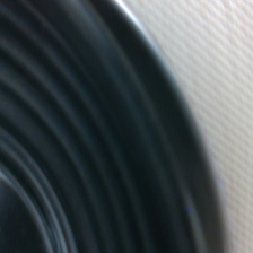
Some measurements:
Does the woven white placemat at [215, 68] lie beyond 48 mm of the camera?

Yes.

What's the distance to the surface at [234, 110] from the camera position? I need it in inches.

It's 3.8 in away.

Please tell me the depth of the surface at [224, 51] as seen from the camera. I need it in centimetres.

I'd estimate 9.4 cm.

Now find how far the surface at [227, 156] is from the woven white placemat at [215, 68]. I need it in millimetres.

~21 mm

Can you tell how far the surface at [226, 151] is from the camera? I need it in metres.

0.096 m or so.

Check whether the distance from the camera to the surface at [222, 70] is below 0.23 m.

Yes.

